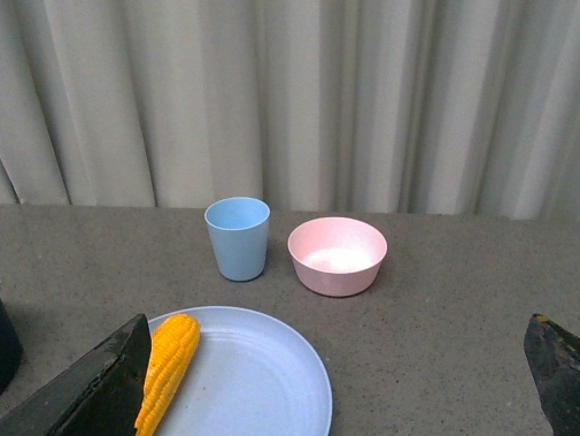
Operator: Measuring x from the photo's centre, increasing to the right, is the corn's horizontal error negative or positive?
Robot: negative
Operator: In a 180-degree rotated copy of this photo, is the gripper to the left of the corn?
Robot: yes
